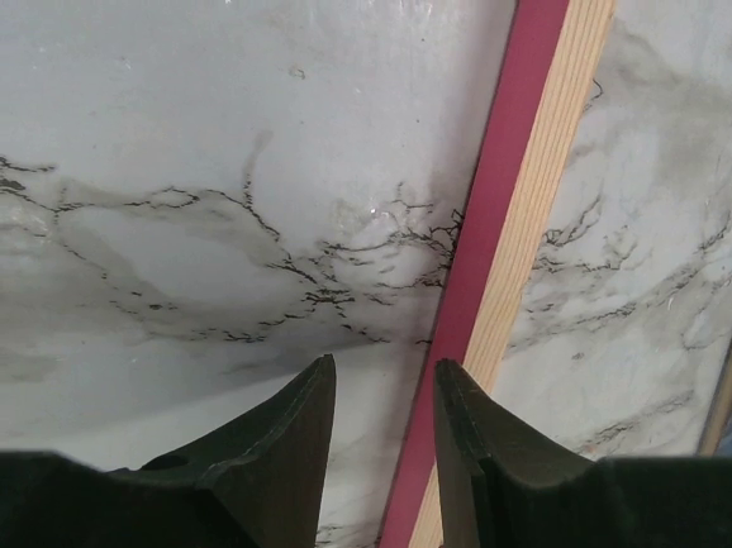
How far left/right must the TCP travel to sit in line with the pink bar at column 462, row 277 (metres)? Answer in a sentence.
Compared with the fingertips, the pink bar at column 462, row 277 sits off to the side by 0.023 m right.
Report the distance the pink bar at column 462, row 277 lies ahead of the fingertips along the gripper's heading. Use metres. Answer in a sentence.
The pink bar at column 462, row 277 lies ahead of the gripper tips, along the gripper axis, by 0.026 m.
